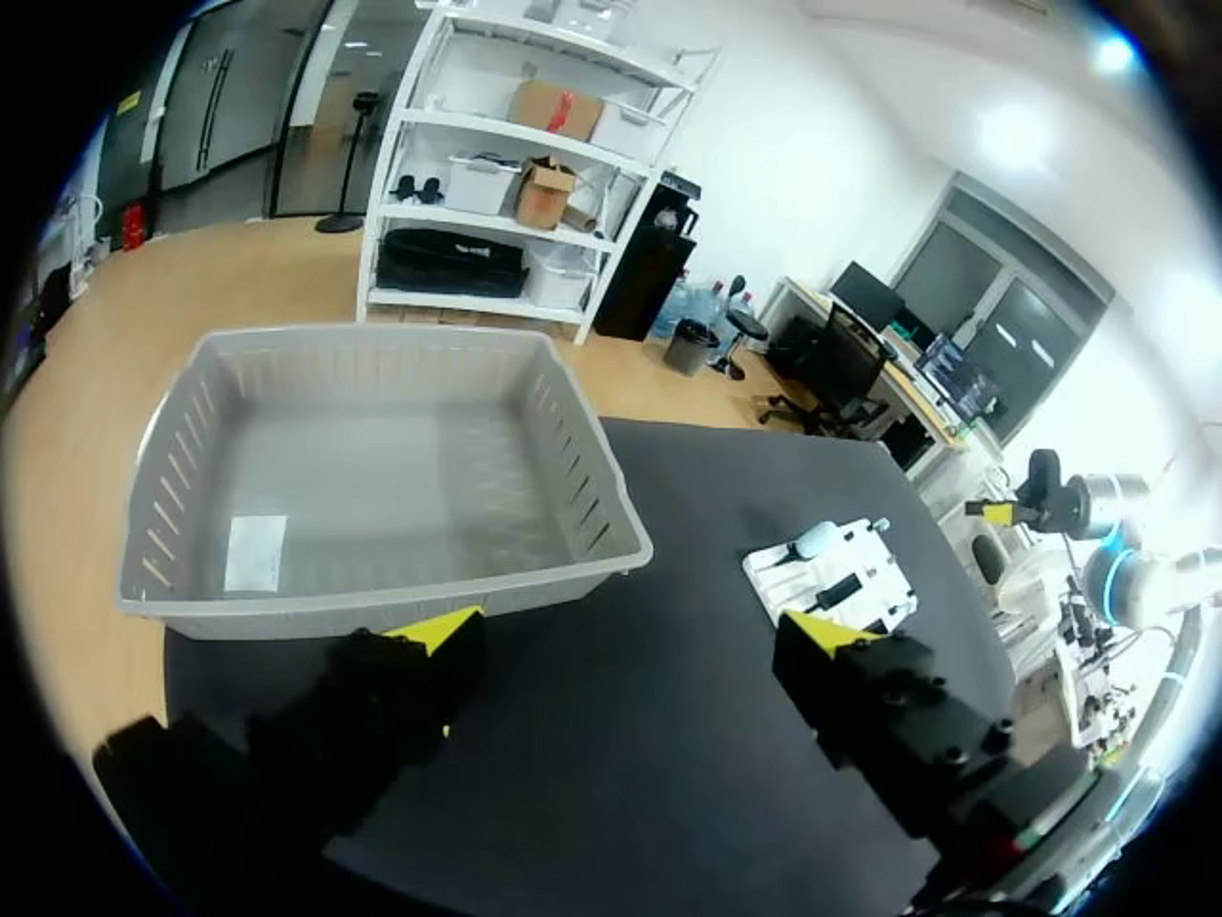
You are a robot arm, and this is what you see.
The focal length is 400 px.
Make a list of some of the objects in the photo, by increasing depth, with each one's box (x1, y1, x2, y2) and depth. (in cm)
white plastic tray: [743, 520, 918, 632], 42.3 cm
white plastic container: [445, 155, 521, 214], 122.1 cm
white plastic container: [590, 99, 666, 162], 126.9 cm
cardboard box: [517, 157, 577, 229], 127.5 cm
black bag: [378, 229, 529, 298], 144.5 cm
white metal shelf: [380, 197, 617, 254], 151.6 cm
white plastic container: [525, 243, 598, 309], 177.6 cm
white metal shelf: [369, 287, 582, 325], 179.8 cm
black office chair: [758, 306, 888, 439], 182.2 cm
computer monitor: [915, 334, 1001, 422], 187.9 cm
black trash can: [663, 319, 718, 376], 211.6 cm
computer monitor: [831, 262, 905, 332], 229.3 cm
computer monitor: [894, 308, 938, 352], 244.0 cm
wooden desk: [760, 277, 966, 480], 267.5 cm
black bag: [766, 315, 823, 378], 282.2 cm

